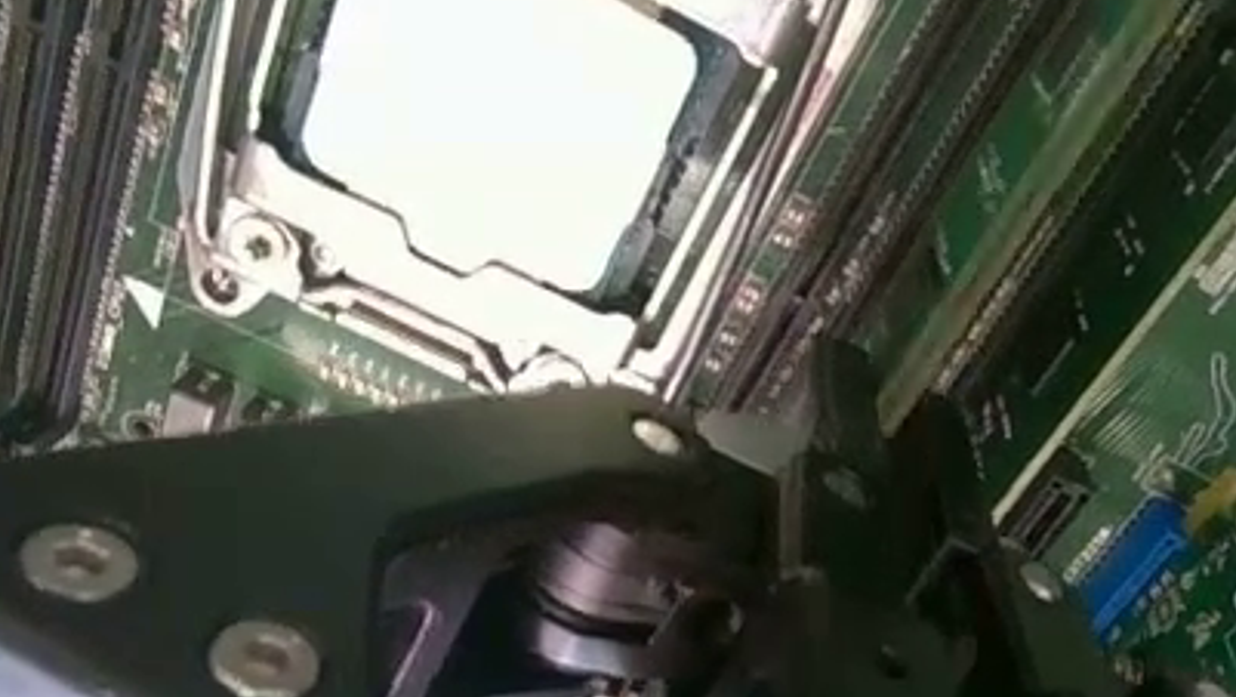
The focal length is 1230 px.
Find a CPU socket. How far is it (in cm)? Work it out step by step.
Location: (544, 23)
Edge pixels: (215, 13), (825, 122)
Size in the image = sqrt((825 - 215)^2 + (122 - 13)^2) = 620 px
Actual size ≈ 7.9 cm
Distance = focal length * actual size / size in the image = 1230 * 7.9 / 620 = 15.7 cm
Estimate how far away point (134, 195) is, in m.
0.172
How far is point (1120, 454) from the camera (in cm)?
18.6
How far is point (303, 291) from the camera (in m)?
0.174
